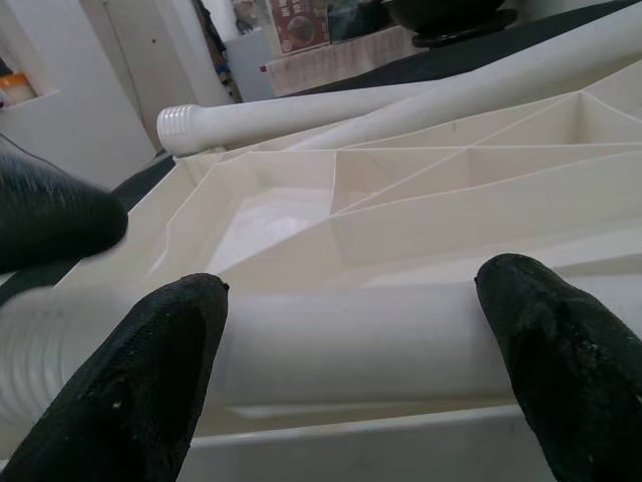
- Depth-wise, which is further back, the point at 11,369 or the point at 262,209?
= point at 262,209
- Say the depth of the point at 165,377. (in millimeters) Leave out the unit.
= 68
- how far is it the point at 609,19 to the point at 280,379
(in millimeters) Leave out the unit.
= 317
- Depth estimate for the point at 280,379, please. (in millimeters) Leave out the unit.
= 104
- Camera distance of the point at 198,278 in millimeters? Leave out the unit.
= 91
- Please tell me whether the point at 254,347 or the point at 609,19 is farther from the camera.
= point at 609,19
